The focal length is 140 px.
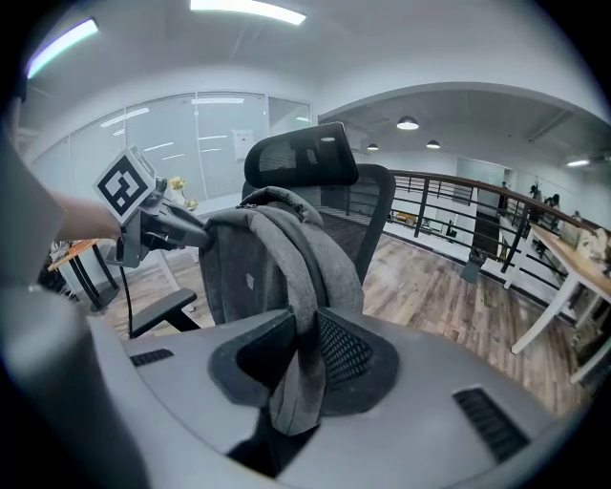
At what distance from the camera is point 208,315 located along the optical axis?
1029 mm

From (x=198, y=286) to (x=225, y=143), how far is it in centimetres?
212.3

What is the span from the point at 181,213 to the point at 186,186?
7.808 feet

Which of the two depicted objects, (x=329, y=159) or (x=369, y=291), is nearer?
(x=329, y=159)

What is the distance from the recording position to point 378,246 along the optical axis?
1.86m

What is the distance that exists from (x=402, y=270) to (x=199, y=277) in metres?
2.34

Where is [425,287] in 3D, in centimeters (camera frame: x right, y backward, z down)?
(112.0, -112.0, 44.9)

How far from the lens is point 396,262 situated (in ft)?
5.00

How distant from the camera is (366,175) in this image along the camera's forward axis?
1.138 feet

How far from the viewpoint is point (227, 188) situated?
2.14 m

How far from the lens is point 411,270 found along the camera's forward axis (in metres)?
1.36

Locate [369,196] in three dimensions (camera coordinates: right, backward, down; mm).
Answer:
(159, -346, -113)

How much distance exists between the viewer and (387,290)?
1158 mm

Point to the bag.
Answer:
(253, 267)

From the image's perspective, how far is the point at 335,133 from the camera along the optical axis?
31.1cm

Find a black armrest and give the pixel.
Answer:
(158, 310)

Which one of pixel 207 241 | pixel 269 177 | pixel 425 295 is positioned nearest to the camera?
pixel 207 241

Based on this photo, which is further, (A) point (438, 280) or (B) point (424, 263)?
(B) point (424, 263)

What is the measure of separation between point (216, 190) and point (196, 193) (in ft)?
1.06

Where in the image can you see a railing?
(477, 215)
